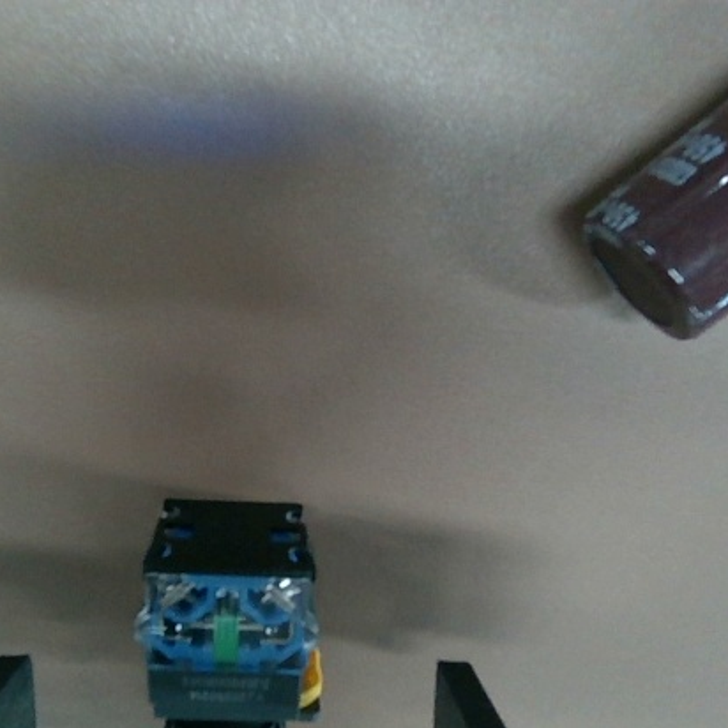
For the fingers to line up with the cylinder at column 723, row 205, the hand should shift 8 cm to the right.
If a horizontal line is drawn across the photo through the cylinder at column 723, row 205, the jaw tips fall below it.
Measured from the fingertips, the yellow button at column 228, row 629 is 3 cm away.
